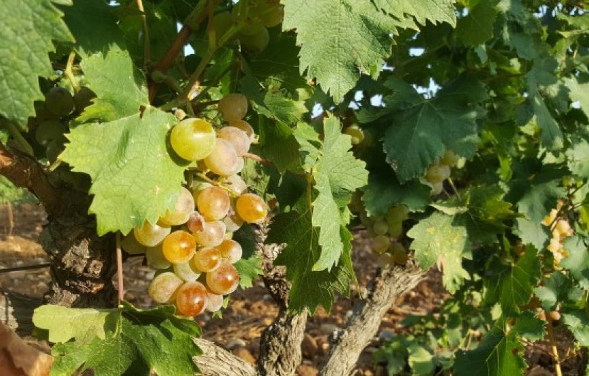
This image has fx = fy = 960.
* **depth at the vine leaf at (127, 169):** 18.3 inches
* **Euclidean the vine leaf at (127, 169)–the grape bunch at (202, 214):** 2.3 inches
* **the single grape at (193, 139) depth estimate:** 18.6 inches
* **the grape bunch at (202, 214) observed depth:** 20.0 inches
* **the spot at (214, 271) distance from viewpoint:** 20.8 inches
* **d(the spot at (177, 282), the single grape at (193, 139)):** 3.6 inches
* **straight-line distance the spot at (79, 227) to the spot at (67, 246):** 0.5 inches
